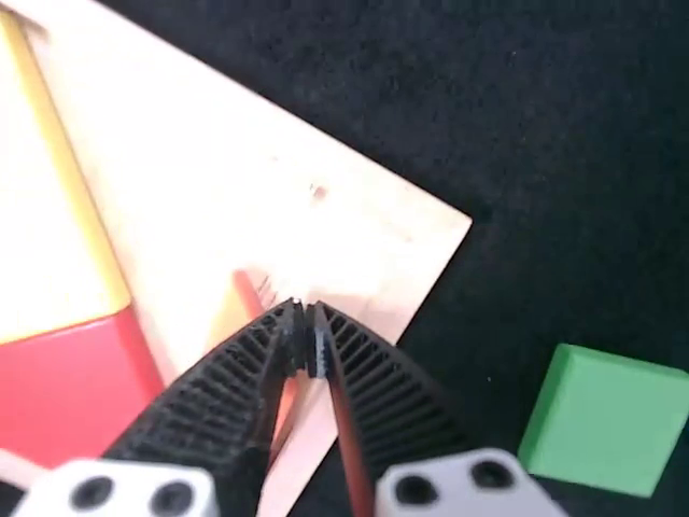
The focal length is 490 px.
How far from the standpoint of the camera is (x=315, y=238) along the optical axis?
0.399ft

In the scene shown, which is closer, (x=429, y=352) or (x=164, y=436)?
(x=164, y=436)

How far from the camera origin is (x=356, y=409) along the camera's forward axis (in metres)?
0.09

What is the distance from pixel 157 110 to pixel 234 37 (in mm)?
24

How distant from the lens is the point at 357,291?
0.12 metres

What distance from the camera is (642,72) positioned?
4.46 inches

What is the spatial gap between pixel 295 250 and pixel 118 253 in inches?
1.75

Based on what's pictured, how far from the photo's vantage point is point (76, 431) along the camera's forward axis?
12.9 centimetres

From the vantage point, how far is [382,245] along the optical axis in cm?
12.1

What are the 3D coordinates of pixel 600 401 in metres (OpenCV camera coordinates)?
(0.066, 0.038, 0.124)

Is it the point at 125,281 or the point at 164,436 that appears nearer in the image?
the point at 164,436

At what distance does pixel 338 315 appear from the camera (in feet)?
0.39

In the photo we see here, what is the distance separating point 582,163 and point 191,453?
10.6 centimetres

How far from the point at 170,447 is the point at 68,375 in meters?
0.06

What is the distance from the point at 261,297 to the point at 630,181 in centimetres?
9.6

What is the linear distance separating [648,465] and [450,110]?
0.349 feet

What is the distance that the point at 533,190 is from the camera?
0.12m

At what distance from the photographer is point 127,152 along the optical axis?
117 mm

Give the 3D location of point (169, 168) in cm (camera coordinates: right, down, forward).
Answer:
(-4.1, -2.0, 11.8)

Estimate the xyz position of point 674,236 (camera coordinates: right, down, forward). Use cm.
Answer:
(8.4, -0.4, 12.2)
